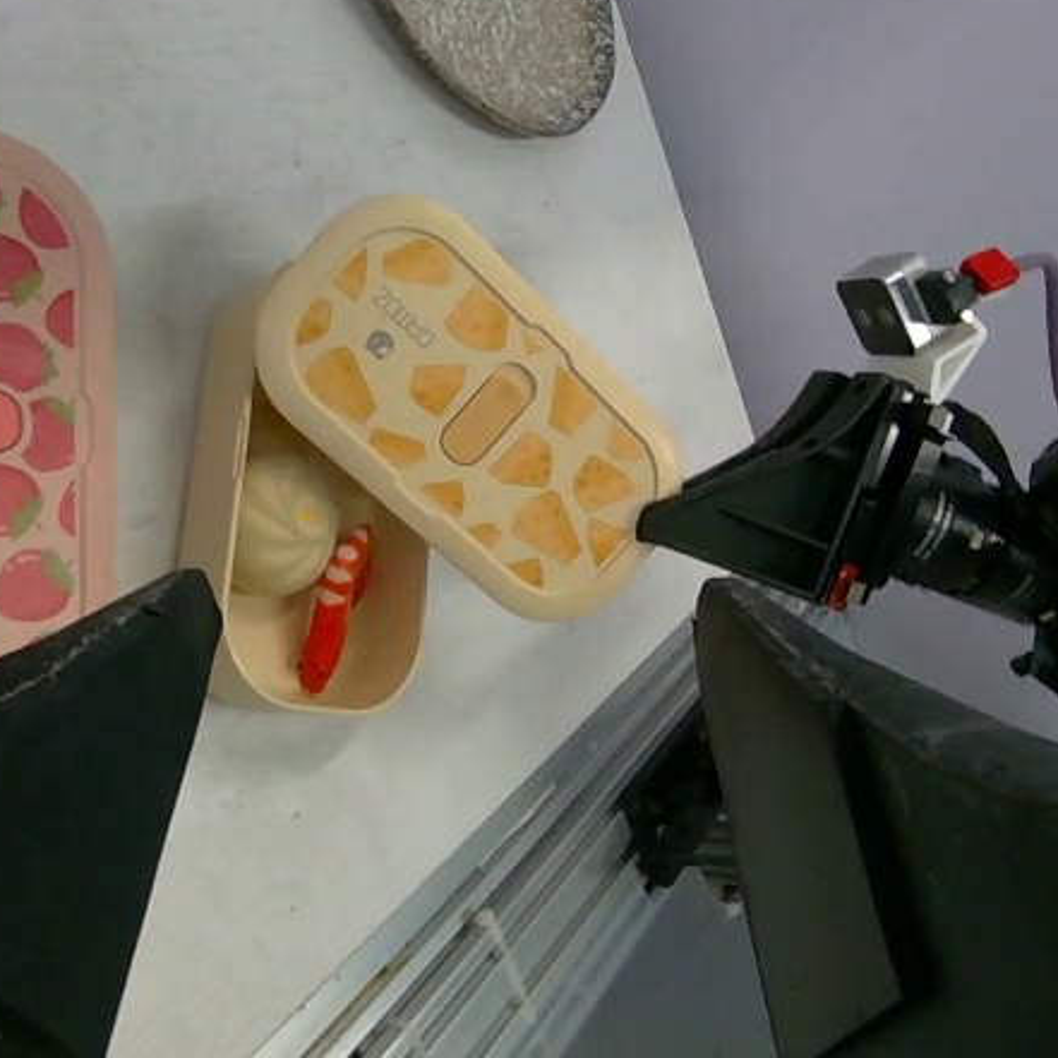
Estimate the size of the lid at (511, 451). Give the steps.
Physical span: about 18.2 cm
Opposite edges: (305, 253), (632, 567)
Span in the image = sqrt((632 - 305)^2 + (567 - 253)^2) = 453 px
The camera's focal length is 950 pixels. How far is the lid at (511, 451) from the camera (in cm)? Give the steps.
Distance = focal length * physical span / span in the image = 950 * 18.2 / 453 = 38.2 cm
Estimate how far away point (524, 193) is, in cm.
59.8
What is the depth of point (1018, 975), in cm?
6.2
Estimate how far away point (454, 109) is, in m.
0.56
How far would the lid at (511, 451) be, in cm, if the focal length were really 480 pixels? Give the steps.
Distance = focal length * physical span / span in the image = 480 * 18.2 / 453 = 19.3 cm
